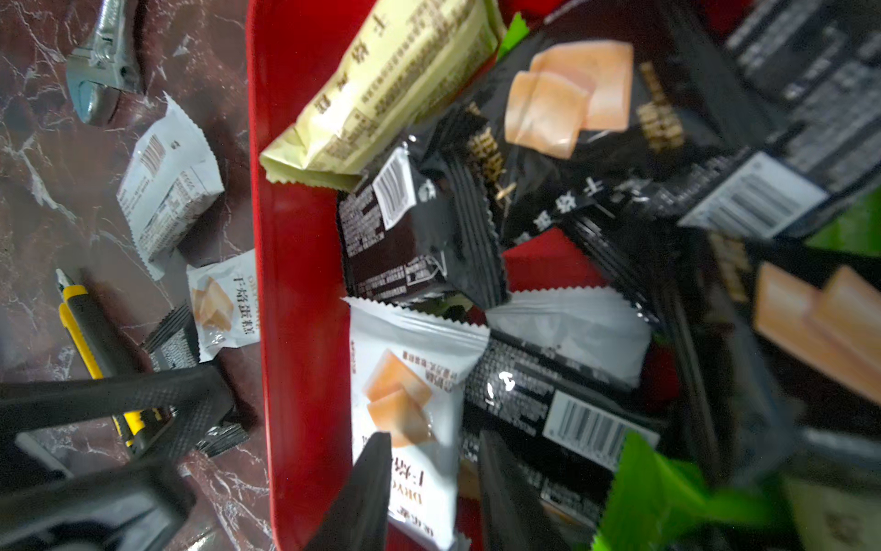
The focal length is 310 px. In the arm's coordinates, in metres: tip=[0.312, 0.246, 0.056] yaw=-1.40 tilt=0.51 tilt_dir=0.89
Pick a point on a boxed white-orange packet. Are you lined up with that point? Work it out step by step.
Boxed white-orange packet: pixel (405, 372)
Spot straight below the gripper: (437, 442)
Error right in the picture ~ -0.012 m
Error up in the picture ~ 0.020 m
Picture right, in the arm's axes = (cos(yaw), sin(yaw)) = (cos(-1.40), sin(-1.40)) = (0.170, -0.985)
Picture up, in the arm's axes = (-sin(yaw), cos(yaw)) = (0.985, 0.170)
Move = error right * picture right + error up * picture up = -0.012 * (0.170, -0.985) + 0.020 * (0.985, 0.170) = (0.018, 0.015) m
Goal = tip + move = (0.312, 0.246) + (0.018, 0.015) = (0.330, 0.261) m
Distance to move = sqrt(0.018**2 + 0.015**2) = 0.023 m
Lined up (within 0.02 m)? 0.023 >= 0.02, so no
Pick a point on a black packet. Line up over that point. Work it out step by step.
Black packet: pixel (173, 345)
Spot straight below the gripper: (437, 442)
Error right in the picture ~ -0.183 m
Error up in the picture ~ -0.002 m
Picture right, in the arm's axes = (cos(yaw), sin(yaw)) = (cos(-1.40), sin(-1.40)) = (0.170, -0.985)
Picture up, in the arm's axes = (-sin(yaw), cos(yaw)) = (0.985, 0.170)
Move = error right * picture right + error up * picture up = -0.183 * (0.170, -0.985) + (-0.002) * (0.985, 0.170) = (-0.033, 0.180) m
Goal = tip + move = (0.312, 0.246) + (-0.033, 0.180) = (0.279, 0.426) m
Distance to move = sqrt((-0.033)**2 + 0.180**2) = 0.183 m
Already lined up (within 0.02 m)? 0.183 >= 0.02, so no
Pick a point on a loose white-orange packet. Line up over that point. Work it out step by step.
Loose white-orange packet: pixel (223, 306)
Spot straight below the gripper: (437, 442)
Error right in the picture ~ -0.132 m
Error up in the picture ~ 0.026 m
Picture right, in the arm's axes = (cos(yaw), sin(yaw)) = (cos(-1.40), sin(-1.40)) = (0.170, -0.985)
Picture up, in the arm's axes = (-sin(yaw), cos(yaw)) = (0.985, 0.170)
Move = error right * picture right + error up * picture up = -0.132 * (0.170, -0.985) + 0.026 * (0.985, 0.170) = (0.003, 0.134) m
Goal = tip + move = (0.312, 0.246) + (0.003, 0.134) = (0.315, 0.380) m
Distance to move = sqrt(0.003**2 + 0.134**2) = 0.134 m
Already lined up (within 0.02 m)? 0.134 >= 0.02, so no
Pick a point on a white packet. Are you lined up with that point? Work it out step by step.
White packet: pixel (166, 181)
Spot straight below the gripper: (437, 442)
Error right in the picture ~ -0.166 m
Error up in the picture ~ 0.089 m
Picture right, in the arm's axes = (cos(yaw), sin(yaw)) = (cos(-1.40), sin(-1.40)) = (0.170, -0.985)
Picture up, in the arm's axes = (-sin(yaw), cos(yaw)) = (0.985, 0.170)
Move = error right * picture right + error up * picture up = -0.166 * (0.170, -0.985) + 0.089 * (0.985, 0.170) = (0.059, 0.179) m
Goal = tip + move = (0.312, 0.246) + (0.059, 0.179) = (0.371, 0.425) m
Distance to move = sqrt(0.059**2 + 0.179**2) = 0.188 m
Lined up (within 0.02 m)? 0.188 >= 0.02, so no
